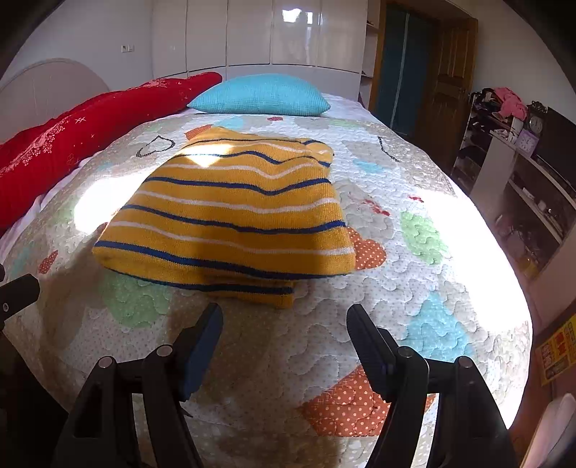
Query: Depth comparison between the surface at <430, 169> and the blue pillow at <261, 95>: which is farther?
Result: the blue pillow at <261, 95>
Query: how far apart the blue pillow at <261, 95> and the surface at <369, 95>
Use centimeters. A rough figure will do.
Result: 239 cm
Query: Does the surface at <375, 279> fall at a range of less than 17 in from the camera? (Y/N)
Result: Y
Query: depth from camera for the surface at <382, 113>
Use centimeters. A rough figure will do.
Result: 249 cm
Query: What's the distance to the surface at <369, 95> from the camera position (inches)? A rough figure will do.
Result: 83 in
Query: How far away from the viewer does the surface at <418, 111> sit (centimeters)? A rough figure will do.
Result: 233 cm
